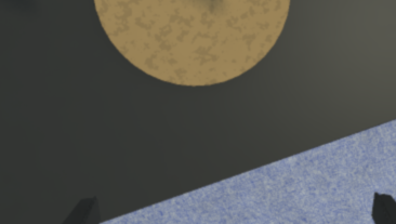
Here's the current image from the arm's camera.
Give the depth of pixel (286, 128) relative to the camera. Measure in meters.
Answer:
Its depth is about 0.263 m.
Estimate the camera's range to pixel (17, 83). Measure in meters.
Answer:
Close to 0.259 m.
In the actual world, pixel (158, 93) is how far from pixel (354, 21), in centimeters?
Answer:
I'd say 11.0 cm.
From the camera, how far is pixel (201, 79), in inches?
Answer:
9.8 in or so.
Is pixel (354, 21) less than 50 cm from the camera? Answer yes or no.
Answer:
Yes.
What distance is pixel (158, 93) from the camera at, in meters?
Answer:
Its depth is about 0.257 m.
